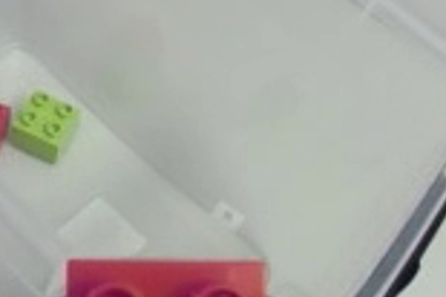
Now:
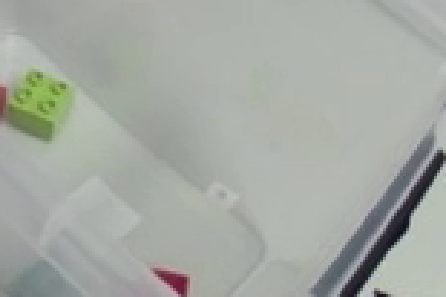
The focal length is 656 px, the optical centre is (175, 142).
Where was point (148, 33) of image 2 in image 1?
[154, 52]
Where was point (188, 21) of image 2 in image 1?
[196, 42]
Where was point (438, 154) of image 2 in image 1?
out of view
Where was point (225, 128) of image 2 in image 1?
[233, 150]
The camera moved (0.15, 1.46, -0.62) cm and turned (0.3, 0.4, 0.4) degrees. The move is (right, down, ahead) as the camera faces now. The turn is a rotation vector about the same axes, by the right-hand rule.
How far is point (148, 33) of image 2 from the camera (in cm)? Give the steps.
Same point in image 1: (154, 52)
Lens distortion: small
Corrected for the turn = (154, 52) rotated by (-0.3, -0.4, -0.4) degrees = (149, 56)
Disparity in y = 56 − 33 = 23 px
Pixels from centre = 56 − 142 = -86 px
Depth = (focal length × move down − pixels from centre × move ahead) / disparity = (656 × 1.46 − (-86) × (-0.62)) / 23 = (957.76 − 53.32) / 23 = 904.44 / 23 = 39.3 cm
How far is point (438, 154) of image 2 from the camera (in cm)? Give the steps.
Same point in image 1: out of view, so can't triangulate
Depth ≈ 23.8 cm
